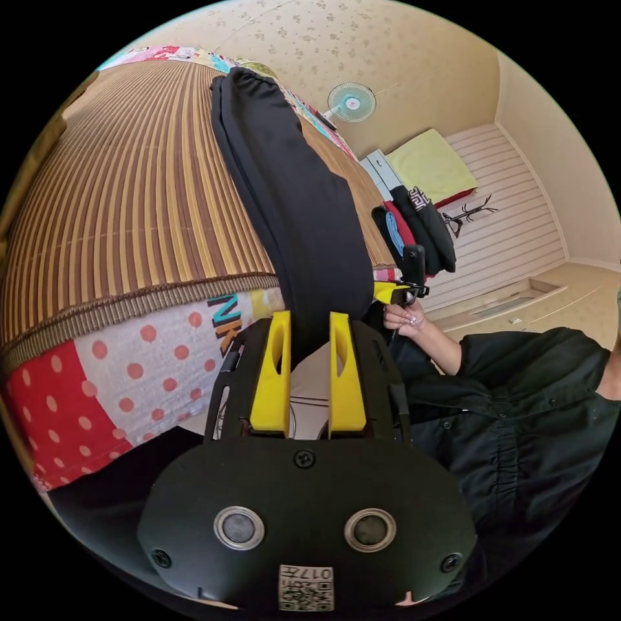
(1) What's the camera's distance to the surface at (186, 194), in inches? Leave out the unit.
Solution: 5
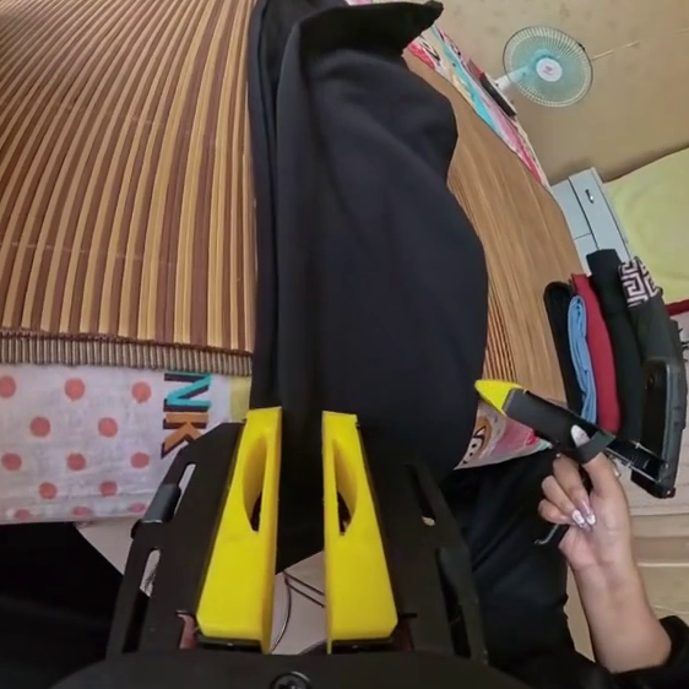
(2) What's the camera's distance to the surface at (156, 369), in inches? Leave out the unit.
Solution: 6
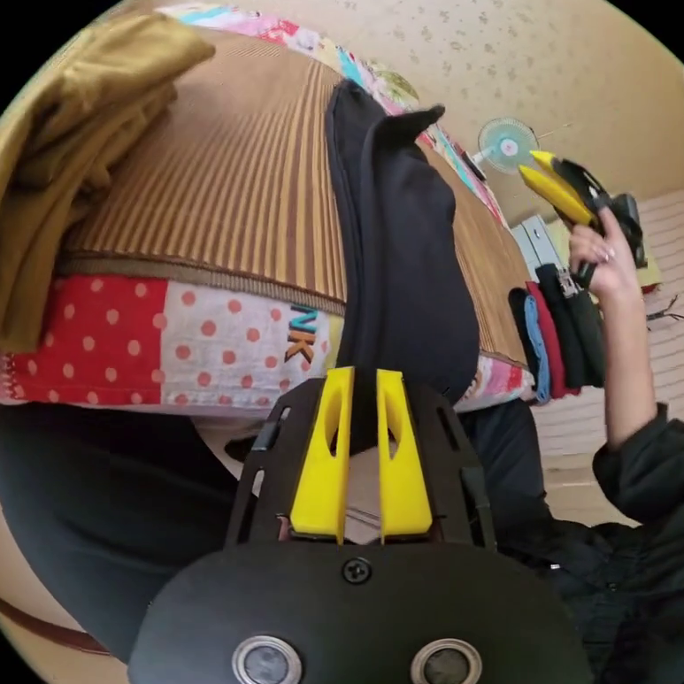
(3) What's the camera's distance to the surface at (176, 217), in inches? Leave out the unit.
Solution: 7
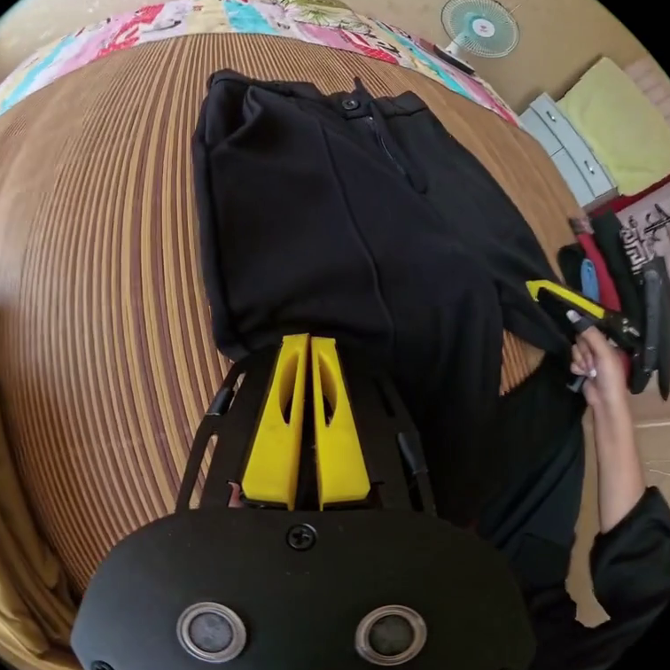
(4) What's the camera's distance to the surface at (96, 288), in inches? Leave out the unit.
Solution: 5
